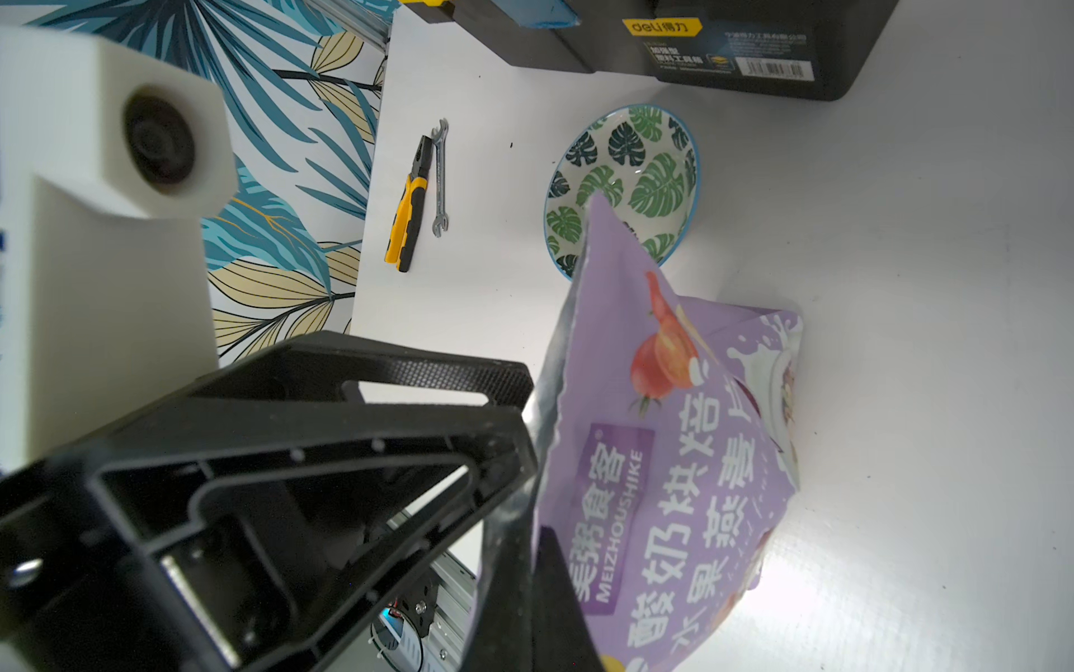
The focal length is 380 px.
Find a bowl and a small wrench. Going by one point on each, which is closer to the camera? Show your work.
Bowl: pixel (632, 157), depth ≈ 29.8 cm
Small wrench: pixel (438, 134), depth ≈ 51.0 cm
Comparison: 29.8 < 51.0
Closer: bowl
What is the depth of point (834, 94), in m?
0.22
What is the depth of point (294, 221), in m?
0.65
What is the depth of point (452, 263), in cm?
47.7
